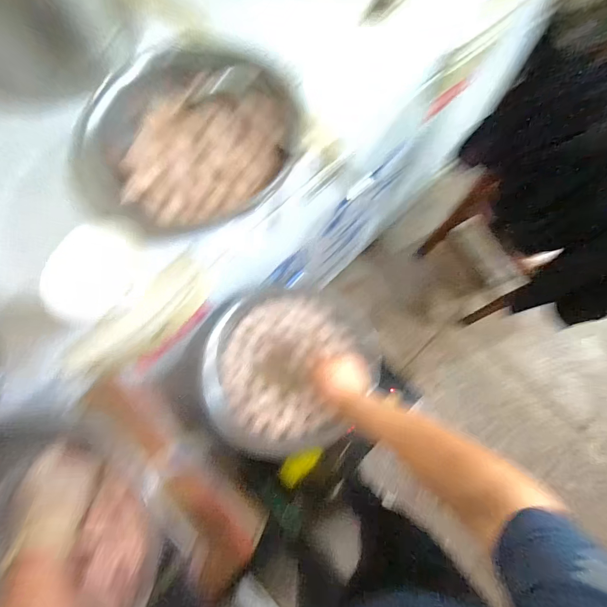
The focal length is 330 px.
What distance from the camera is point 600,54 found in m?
1.62

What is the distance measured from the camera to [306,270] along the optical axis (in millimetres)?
1018

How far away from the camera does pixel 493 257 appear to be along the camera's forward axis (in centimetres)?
129.2

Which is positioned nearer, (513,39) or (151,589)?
(151,589)

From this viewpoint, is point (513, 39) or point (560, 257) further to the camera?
point (513, 39)

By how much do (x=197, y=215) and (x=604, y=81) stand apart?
2.25 metres

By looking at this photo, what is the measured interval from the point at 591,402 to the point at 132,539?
1.63m

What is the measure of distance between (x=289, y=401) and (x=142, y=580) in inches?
13.32

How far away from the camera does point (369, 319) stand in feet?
4.89

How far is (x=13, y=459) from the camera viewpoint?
1.588ft

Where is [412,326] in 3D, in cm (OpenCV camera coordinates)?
(47.8, 9.9, 146.0)

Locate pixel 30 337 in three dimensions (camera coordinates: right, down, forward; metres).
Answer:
(-0.415, 0.052, 0.505)

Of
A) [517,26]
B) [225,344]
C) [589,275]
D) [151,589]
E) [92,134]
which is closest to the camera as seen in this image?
[151,589]

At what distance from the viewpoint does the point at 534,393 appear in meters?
1.35

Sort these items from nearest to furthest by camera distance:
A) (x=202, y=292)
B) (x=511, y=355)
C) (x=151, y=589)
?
(x=151, y=589) → (x=202, y=292) → (x=511, y=355)

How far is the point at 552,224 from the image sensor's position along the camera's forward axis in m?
1.11

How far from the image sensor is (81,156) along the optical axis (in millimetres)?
494

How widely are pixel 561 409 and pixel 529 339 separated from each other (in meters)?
0.30

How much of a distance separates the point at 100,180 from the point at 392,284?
1186mm

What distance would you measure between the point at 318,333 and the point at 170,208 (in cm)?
36.0

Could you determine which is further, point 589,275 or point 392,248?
point 392,248

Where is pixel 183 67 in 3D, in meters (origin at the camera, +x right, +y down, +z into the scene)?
(-0.186, -0.367, 0.521)

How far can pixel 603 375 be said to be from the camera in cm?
133.5
